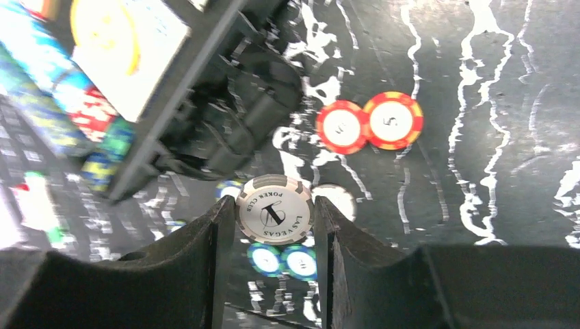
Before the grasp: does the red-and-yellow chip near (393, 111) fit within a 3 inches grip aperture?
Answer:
yes
